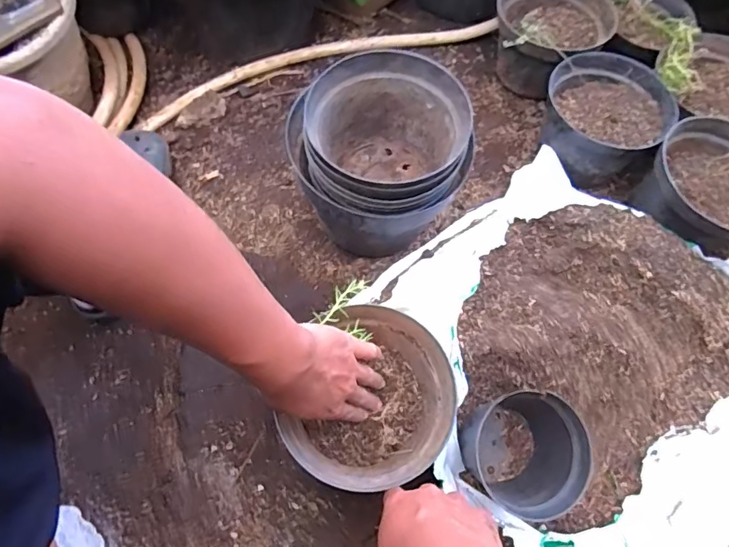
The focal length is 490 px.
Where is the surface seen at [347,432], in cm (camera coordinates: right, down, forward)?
(-1.9, 18.1, 55.6)

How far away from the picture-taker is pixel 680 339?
607 millimetres

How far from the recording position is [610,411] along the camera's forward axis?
1.902 ft

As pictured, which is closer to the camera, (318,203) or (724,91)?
(318,203)

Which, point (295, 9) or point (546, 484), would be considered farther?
point (295, 9)

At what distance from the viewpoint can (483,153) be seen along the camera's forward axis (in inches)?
30.94

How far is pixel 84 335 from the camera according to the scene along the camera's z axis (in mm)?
630

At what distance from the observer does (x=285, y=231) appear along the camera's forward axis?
0.697 m

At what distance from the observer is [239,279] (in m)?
0.318

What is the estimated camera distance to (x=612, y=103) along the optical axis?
70.0 centimetres

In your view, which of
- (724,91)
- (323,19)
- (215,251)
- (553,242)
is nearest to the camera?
(215,251)

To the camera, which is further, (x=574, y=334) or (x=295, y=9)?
(x=295, y=9)

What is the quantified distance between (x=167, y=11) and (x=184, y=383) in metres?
0.623

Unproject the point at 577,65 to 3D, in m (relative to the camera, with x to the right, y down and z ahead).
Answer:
(0.313, -0.305, 0.717)

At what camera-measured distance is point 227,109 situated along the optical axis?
790 millimetres

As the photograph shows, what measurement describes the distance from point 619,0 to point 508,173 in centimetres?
34.0

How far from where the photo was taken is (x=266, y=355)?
357mm

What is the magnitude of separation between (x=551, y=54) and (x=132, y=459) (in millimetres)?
788

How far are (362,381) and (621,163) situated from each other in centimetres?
47.7

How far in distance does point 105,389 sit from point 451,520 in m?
0.470

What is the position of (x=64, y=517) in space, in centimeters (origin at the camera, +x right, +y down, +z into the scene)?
(-30.6, 24.9, 50.3)

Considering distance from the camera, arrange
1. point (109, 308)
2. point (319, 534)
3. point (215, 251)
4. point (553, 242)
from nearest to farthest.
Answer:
point (109, 308)
point (215, 251)
point (319, 534)
point (553, 242)

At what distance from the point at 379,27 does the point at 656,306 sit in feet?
2.131
